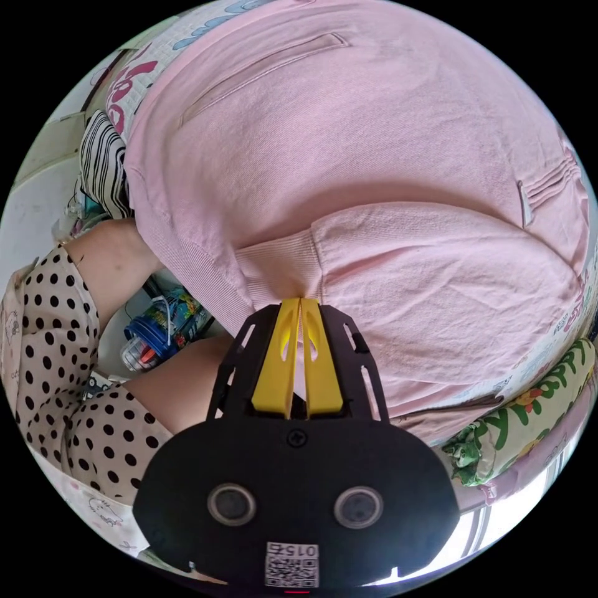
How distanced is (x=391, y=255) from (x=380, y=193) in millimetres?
66

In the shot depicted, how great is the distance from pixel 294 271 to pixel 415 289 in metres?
0.150

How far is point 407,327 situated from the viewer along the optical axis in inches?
8.75

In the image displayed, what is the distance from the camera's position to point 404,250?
0.536 ft

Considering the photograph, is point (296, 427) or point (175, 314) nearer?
point (296, 427)

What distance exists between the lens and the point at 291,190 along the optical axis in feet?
0.484

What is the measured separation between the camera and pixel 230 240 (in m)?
0.187

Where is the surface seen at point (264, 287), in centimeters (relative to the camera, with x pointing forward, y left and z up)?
(21.0, 4.4, 2.1)

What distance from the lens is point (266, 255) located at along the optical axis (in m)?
0.187

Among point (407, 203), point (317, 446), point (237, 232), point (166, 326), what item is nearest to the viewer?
point (317, 446)

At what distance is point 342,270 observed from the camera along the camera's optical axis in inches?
7.32

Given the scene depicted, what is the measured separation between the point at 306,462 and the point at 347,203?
0.184 metres

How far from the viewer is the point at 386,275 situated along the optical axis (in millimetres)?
184

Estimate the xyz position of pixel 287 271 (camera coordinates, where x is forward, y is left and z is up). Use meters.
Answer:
(0.193, 0.015, 0.037)

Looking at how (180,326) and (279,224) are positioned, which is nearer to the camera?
(279,224)

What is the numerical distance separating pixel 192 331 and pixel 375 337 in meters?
1.038

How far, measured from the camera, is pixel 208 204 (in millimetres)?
162

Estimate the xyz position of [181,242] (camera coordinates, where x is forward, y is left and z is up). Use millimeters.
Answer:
(199, 162, 85)

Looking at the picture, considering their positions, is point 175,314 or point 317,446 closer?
point 317,446

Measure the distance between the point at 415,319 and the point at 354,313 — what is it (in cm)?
9.2

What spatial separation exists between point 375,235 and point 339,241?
0.115ft

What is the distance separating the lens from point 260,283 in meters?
0.209

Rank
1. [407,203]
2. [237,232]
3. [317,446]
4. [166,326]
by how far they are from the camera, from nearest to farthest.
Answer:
[317,446] < [407,203] < [237,232] < [166,326]
